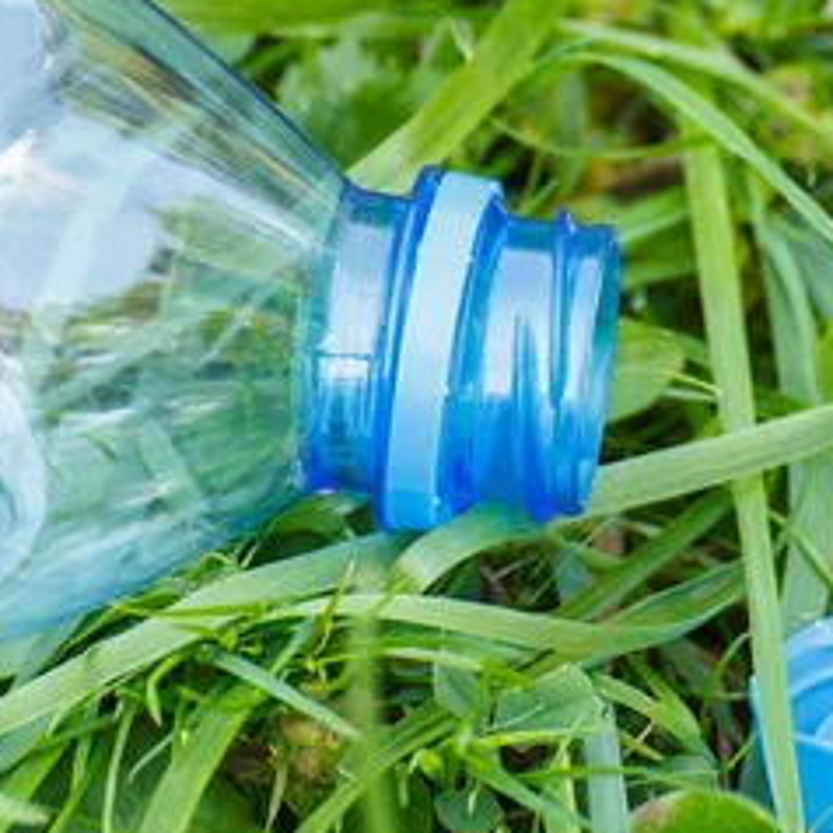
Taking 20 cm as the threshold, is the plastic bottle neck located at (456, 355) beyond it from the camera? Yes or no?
yes

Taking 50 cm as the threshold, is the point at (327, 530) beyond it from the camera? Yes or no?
no

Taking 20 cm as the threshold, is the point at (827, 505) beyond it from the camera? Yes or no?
yes

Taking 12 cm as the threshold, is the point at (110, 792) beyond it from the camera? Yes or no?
yes

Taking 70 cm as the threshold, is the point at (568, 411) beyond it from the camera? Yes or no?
no

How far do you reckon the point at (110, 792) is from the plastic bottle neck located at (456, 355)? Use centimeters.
about 4.8 cm

